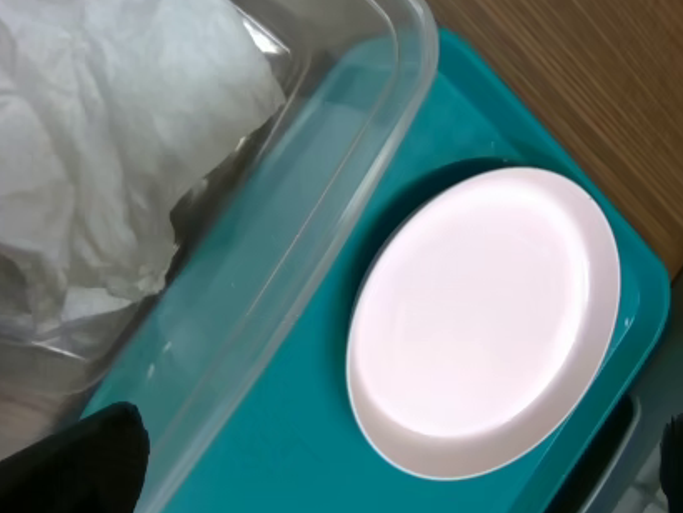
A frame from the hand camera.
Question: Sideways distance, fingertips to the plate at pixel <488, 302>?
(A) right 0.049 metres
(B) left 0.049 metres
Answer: (A)

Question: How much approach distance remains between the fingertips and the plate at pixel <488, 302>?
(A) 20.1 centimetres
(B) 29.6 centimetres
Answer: (A)

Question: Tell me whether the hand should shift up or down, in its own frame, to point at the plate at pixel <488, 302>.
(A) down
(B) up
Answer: (A)

